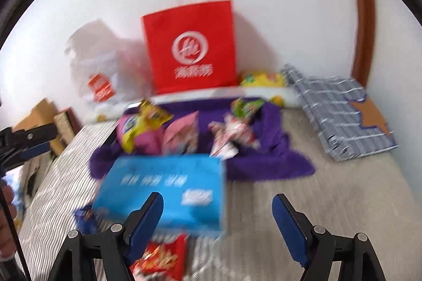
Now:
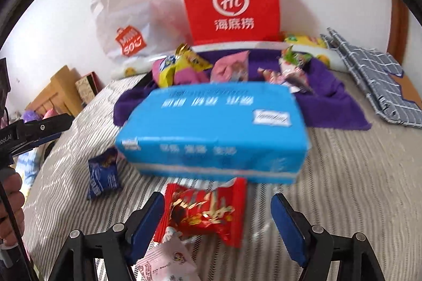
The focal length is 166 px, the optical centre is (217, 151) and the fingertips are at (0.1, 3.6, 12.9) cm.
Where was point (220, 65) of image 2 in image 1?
[170, 132]
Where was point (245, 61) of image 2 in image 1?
[193, 123]
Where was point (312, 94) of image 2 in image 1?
[254, 151]
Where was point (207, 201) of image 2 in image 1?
[158, 251]
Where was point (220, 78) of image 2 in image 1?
[168, 148]
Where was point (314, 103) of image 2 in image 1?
[251, 164]
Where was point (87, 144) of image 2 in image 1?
[70, 193]
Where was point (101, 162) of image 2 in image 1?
[83, 214]
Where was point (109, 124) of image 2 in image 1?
[86, 175]
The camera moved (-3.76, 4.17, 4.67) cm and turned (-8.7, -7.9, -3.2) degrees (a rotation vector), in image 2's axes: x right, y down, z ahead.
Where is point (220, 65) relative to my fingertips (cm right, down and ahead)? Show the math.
Match in image 1: (170, 132)
Lens distortion: too large to triangulate
Depth by eye ≈ 19.4 cm
Right of the camera ≈ 0.4 cm
Down from the camera ≈ -11.1 cm
From the fingertips = (right, down, depth) − fingertips = (0.4, -11.1, 19.4) − (0.1, 3.6, 12.9) = (0.3, -14.7, 6.5) cm
Between the fingers? no
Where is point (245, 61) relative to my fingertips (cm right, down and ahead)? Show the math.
Match in image 1: (193, 123)
Lens distortion: too large to triangulate
Depth by eye ≈ 20.1 cm
Right of the camera ≈ 3.8 cm
Down from the camera ≈ -12.3 cm
From the fingertips = (right, down, depth) − fingertips = (3.8, -12.3, 20.1) − (0.1, 3.6, 12.9) = (3.7, -15.9, 7.2) cm
Between the fingers? no
